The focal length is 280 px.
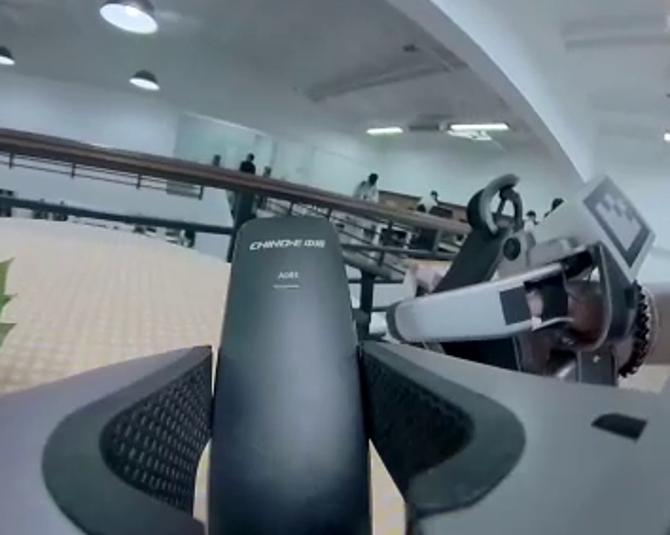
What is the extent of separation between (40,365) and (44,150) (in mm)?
843

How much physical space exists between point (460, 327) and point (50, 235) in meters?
0.81

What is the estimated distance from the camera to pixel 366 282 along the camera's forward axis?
1.24m

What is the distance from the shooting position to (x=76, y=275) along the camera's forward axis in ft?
1.30

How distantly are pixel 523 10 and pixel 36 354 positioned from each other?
3.37 metres

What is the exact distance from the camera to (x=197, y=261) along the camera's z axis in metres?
0.66

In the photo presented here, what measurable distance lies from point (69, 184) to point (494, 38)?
7418 mm

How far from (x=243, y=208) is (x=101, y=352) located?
0.83 m

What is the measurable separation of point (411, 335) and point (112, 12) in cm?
299.1

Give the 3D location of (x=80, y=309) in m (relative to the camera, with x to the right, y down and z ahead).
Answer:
(-0.367, 0.081, 0.329)

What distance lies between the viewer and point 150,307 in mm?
412

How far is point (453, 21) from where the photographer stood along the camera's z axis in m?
1.26

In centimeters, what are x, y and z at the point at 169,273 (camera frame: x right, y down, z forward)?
(-34.7, 2.4, 54.7)

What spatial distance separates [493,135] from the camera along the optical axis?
17.088 feet

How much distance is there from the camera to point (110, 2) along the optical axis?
3.844 ft

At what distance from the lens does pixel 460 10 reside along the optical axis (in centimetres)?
128.0

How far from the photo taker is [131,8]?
128.5cm

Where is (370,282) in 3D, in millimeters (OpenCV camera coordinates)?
(148, 65, 1234)
